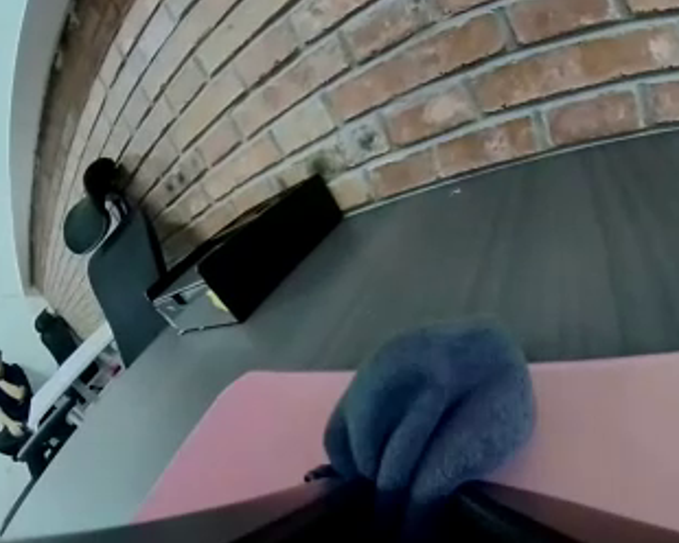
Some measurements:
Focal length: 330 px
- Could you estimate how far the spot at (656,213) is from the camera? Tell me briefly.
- The spot at (656,213) appears at a camera distance of 6.2 inches.
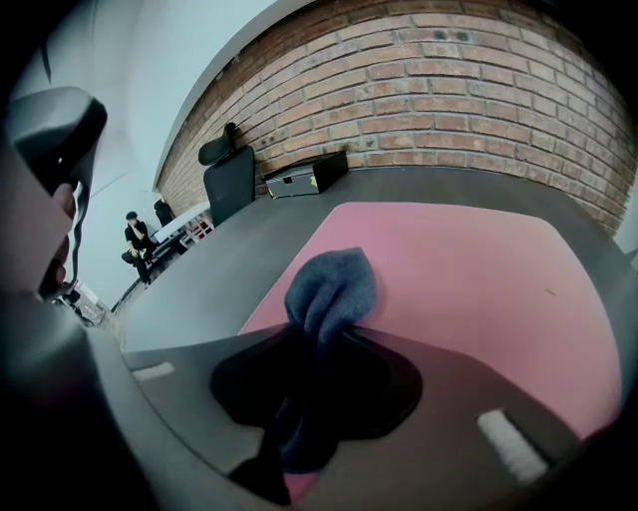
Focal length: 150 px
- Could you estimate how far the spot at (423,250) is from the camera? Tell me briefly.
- The spot at (423,250) appears at a camera distance of 6.4 inches.
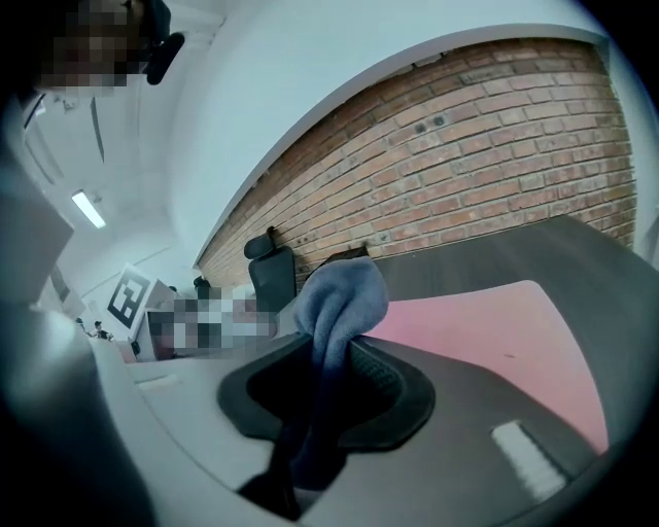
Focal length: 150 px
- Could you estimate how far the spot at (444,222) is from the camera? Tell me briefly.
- The spot at (444,222) appears at a camera distance of 20.4 inches.
